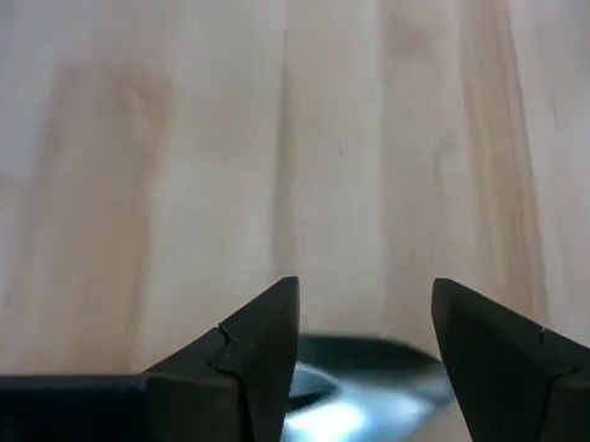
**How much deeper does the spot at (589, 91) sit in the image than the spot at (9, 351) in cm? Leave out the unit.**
9.9

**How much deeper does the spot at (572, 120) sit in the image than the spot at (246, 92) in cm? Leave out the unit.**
3.8

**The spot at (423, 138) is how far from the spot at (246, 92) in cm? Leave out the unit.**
10.1

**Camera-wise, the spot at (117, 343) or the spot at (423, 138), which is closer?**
spot at (117, 343)

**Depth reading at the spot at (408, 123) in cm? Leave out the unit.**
22.4

